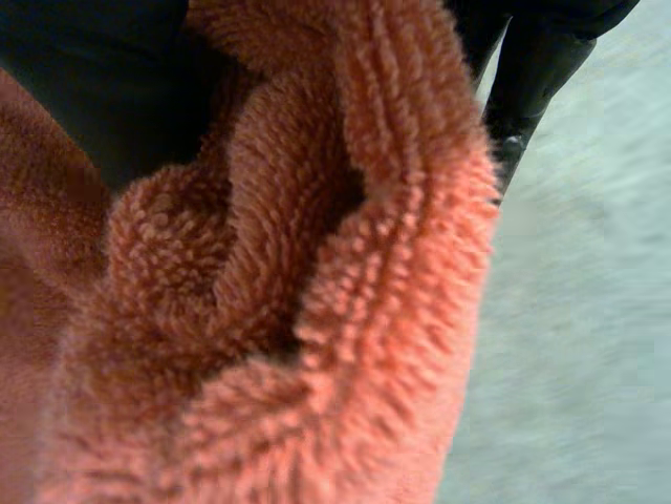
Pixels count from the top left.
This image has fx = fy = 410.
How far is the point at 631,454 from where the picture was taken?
It's 44.8 cm away.
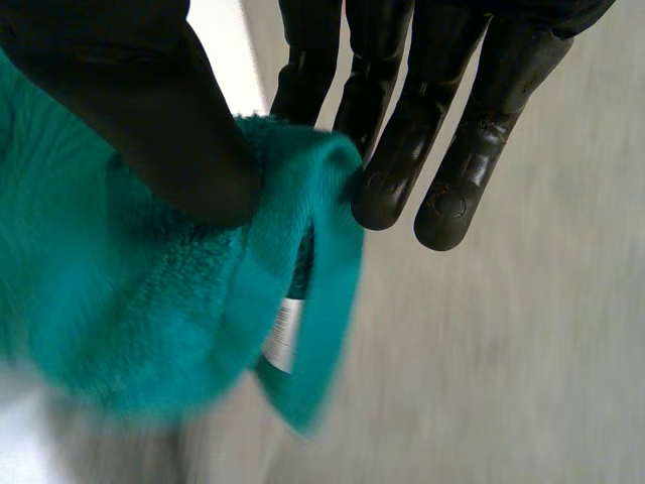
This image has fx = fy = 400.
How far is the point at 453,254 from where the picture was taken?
It's 59.7 cm away.
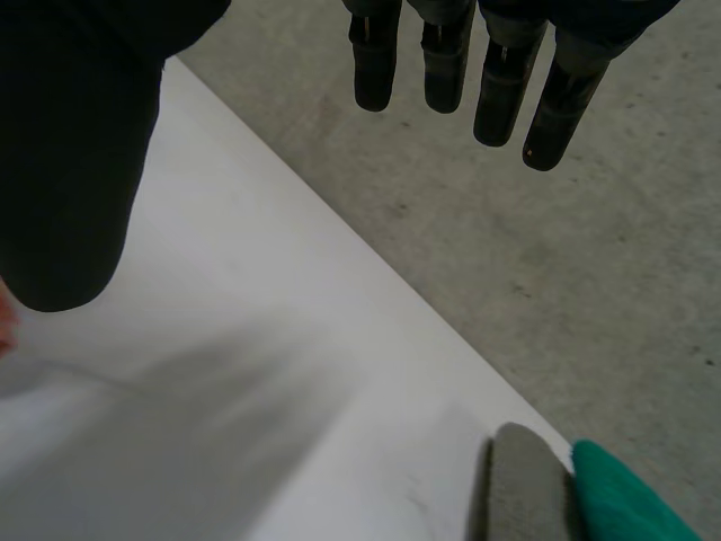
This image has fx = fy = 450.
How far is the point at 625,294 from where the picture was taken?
It's 58.5 cm away.
